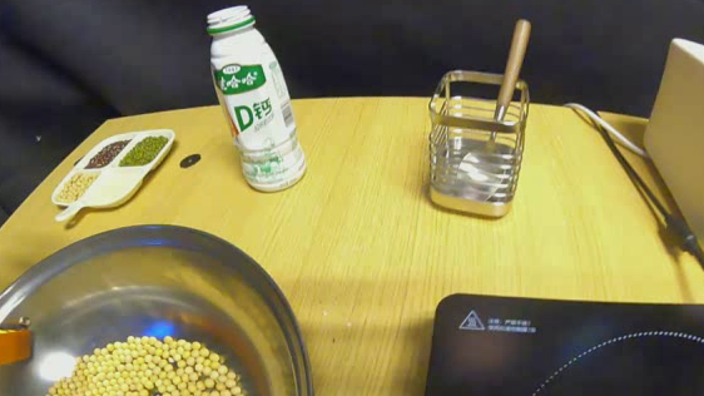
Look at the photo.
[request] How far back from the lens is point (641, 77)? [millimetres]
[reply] That's 532 mm.
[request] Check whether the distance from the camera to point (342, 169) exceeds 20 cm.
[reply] yes
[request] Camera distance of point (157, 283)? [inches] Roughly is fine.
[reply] Approximately 10 in.
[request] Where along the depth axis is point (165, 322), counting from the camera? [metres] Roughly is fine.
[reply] Maybe 0.24 m.
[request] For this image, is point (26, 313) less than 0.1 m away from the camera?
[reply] no
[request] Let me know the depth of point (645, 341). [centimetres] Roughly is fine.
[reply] The depth is 18 cm.
